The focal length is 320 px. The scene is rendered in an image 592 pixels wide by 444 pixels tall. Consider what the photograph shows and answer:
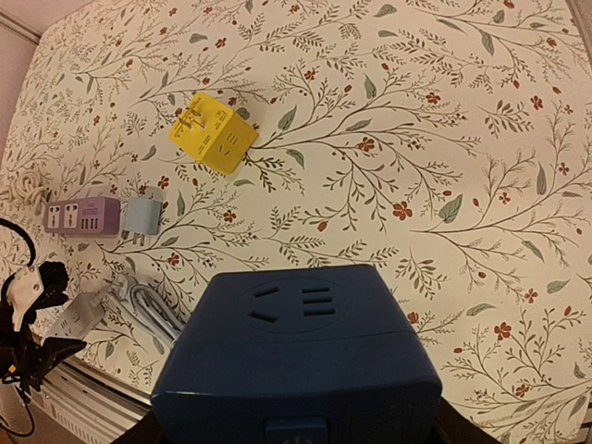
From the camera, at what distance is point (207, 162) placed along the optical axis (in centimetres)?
29.6

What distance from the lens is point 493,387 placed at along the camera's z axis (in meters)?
0.250

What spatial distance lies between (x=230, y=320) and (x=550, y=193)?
0.338 meters

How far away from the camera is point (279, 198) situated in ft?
1.071

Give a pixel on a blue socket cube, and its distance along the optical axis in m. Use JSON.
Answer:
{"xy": [305, 361], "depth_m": 0.059}

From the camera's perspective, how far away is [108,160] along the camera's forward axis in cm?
39.8

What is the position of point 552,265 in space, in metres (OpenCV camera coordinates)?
(0.261, 0.046, 0.248)

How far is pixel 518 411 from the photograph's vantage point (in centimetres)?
23.8

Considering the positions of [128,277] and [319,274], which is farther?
[128,277]

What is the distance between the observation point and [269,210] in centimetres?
32.8

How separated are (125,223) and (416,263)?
13.01 inches

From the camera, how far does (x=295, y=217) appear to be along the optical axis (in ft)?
1.050

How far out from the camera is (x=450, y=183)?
0.285m

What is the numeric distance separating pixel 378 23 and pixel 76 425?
2.530ft

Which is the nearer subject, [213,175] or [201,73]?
[213,175]

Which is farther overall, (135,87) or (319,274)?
(135,87)

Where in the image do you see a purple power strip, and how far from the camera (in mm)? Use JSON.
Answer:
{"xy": [83, 217], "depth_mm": 362}

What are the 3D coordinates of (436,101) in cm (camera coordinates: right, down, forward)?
(14.6, -12.5, 29.5)

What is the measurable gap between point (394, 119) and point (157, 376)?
412mm
